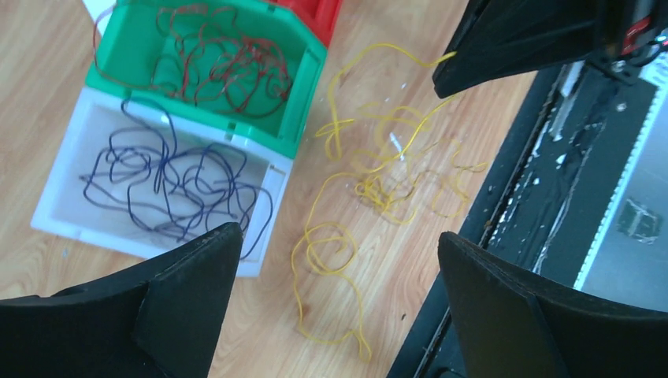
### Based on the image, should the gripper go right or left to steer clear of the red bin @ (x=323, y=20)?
Right

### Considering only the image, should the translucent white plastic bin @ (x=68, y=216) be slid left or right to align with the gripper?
Right

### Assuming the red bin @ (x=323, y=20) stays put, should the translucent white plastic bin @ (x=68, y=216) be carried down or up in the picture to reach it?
Up

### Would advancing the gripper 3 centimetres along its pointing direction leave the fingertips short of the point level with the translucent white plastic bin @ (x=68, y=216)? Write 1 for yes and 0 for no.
1

